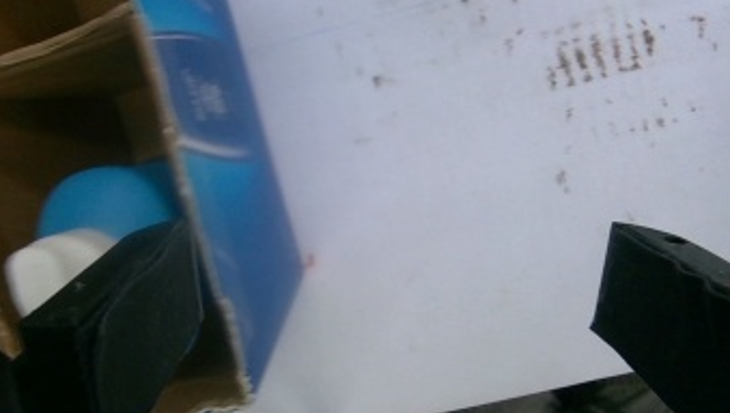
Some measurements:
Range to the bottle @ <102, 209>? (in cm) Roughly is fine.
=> Around 17 cm.
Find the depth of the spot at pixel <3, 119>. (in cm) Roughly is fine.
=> The camera is 21 cm from the spot at pixel <3, 119>.
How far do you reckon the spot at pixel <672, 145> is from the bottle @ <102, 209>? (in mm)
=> 351 mm or so.
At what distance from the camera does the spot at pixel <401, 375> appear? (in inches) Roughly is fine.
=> About 14 in from the camera.
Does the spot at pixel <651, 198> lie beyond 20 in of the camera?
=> No.
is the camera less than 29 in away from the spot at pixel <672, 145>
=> Yes.
